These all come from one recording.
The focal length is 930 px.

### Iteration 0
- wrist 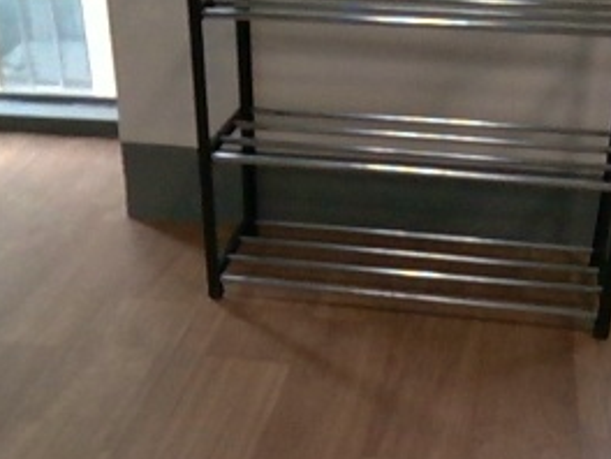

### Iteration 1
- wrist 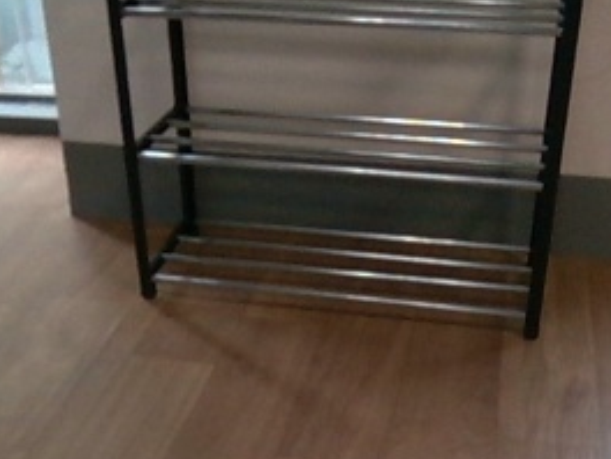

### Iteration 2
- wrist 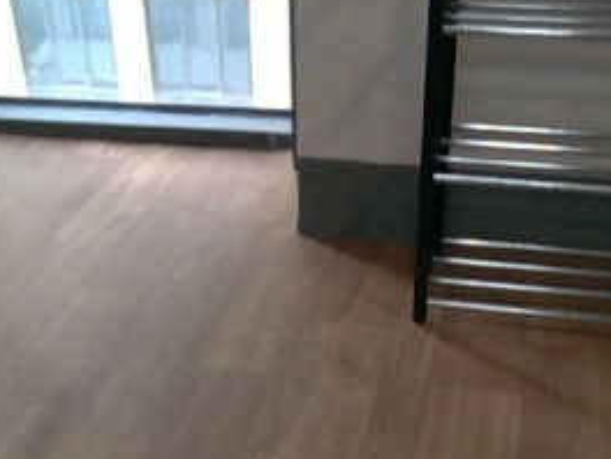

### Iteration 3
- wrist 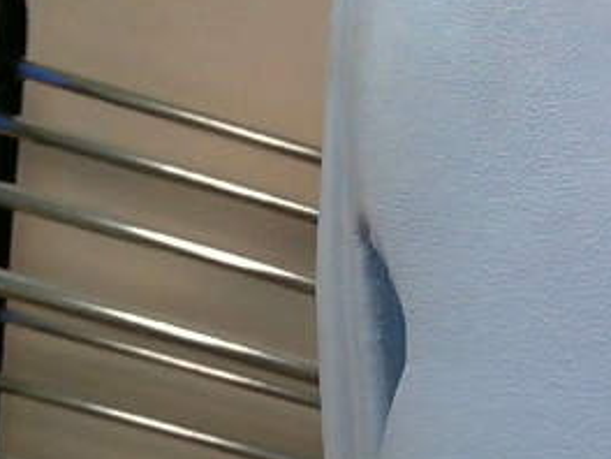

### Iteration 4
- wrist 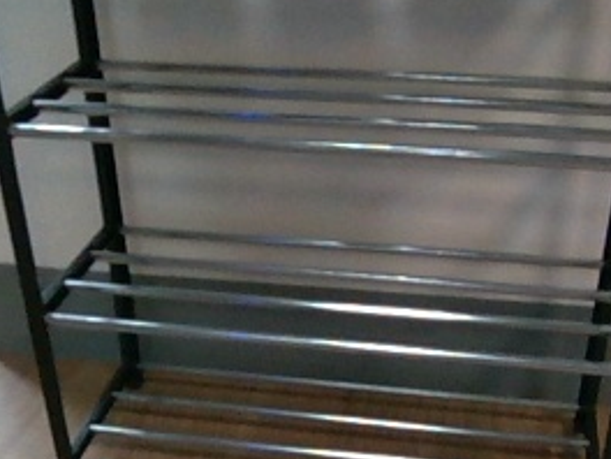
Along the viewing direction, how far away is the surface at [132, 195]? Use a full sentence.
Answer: The surface at [132, 195] has a depth from the camera of 100.5 centimeters.
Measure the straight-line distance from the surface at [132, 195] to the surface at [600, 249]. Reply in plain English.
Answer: Straight-line distance, the surface at [132, 195] to the surface at [600, 249]: 49.1 centimeters.
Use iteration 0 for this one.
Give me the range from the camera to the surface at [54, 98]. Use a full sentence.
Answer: The estimated depth of the surface at [54, 98] from the camera is 183.8 centimeters.
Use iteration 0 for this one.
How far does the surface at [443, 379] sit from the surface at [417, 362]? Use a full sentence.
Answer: The straight-line distance between the surface at [417, 362] and the surface at [443, 379] is 4.2 centimeters.
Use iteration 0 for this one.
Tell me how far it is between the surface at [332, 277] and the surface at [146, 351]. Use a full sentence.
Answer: In the real scene, the surface at [332, 277] and the surface at [146, 351] are separated by 29.1 centimeters, point to point.
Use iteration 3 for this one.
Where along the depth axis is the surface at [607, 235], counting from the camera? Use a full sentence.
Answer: The surface at [607, 235] has a depth from the camera of 7.9 centimeters.
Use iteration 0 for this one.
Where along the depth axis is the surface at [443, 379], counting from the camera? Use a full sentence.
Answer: The surface at [443, 379] sits 101.5 centimeters from the camera.
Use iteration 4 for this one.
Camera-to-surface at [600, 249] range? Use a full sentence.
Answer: The photo places the surface at [600, 249] at a depth of 93.6 centimeters.
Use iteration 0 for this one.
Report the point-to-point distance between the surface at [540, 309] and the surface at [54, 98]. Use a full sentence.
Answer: The Euclidean distance from the surface at [540, 309] to the surface at [54, 98] measures 109.5 centimeters.
